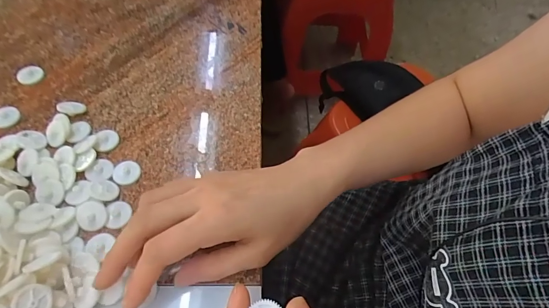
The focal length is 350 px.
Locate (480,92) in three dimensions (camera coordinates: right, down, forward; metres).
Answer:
(0.187, -0.055, 0.316)

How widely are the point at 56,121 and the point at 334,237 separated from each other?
0.941 ft

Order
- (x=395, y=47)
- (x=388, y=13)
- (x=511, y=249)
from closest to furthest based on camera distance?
(x=511, y=249), (x=388, y=13), (x=395, y=47)

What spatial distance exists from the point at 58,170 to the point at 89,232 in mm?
58

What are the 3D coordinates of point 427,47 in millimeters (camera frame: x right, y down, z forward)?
(708, -493, 1617)

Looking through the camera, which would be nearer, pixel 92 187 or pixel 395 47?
pixel 92 187

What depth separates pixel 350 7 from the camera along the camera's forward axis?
99.6cm

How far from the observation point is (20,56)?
1.149ft

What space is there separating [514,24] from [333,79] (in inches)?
64.30

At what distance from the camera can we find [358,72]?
664 millimetres

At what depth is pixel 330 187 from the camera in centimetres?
25.6

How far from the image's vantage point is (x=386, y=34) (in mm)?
1142

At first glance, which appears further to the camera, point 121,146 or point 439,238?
point 121,146

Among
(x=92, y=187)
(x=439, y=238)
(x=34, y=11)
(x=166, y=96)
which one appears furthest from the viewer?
(x=34, y=11)

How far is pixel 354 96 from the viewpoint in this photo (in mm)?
661

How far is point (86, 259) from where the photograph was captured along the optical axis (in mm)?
243

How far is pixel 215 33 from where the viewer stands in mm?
390

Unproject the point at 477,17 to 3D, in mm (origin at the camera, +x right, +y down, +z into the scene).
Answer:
(1000, -675, 1719)

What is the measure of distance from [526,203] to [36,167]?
1.105 ft

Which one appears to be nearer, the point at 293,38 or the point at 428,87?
the point at 428,87

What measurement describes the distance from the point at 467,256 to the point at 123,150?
0.271 metres

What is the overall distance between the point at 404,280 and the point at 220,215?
0.174 metres

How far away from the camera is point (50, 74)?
1.115ft
